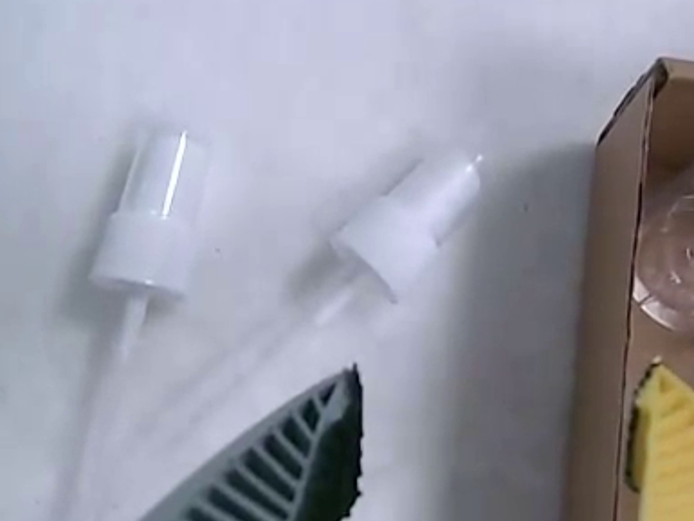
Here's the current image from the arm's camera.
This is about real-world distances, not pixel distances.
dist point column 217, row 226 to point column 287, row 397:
0.05 m.
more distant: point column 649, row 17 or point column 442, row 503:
Point column 649, row 17.
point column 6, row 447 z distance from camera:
0.21 m.
